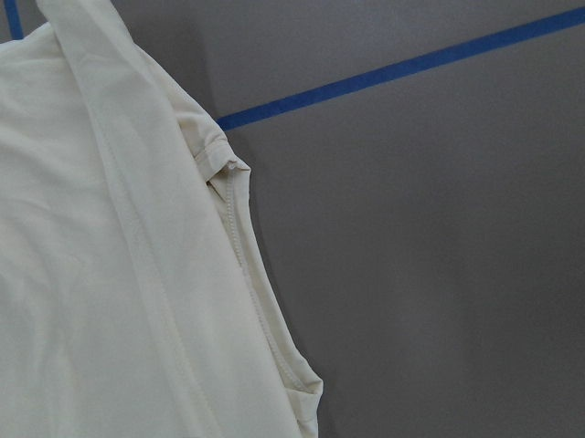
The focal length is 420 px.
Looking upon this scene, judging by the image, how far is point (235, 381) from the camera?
10.71 inches

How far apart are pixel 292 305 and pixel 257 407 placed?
0.068m

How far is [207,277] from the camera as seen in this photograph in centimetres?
27.6

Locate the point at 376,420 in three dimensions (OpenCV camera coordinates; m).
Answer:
(0.053, 0.131, 0.273)

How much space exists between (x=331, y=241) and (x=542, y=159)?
14.0cm

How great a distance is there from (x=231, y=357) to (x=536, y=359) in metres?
0.189

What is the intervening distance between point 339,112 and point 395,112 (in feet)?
0.119

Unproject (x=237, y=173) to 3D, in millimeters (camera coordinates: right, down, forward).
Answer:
(-39, -30, 289)

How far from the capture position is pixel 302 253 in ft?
0.928

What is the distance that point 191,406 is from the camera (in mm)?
276

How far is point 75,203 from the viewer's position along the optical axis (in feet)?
0.974

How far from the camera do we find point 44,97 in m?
0.314

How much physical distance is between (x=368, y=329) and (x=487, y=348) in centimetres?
7.4

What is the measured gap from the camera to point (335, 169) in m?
0.280

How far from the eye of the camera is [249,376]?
0.889 ft

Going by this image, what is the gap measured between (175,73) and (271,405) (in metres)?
0.235

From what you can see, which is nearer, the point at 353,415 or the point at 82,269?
the point at 353,415

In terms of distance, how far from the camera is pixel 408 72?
27.5cm

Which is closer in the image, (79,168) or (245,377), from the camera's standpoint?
(245,377)

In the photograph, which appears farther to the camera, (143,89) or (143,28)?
(143,28)

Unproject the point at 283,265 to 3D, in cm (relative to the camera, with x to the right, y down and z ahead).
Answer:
(-0.7, 3.2, 28.5)
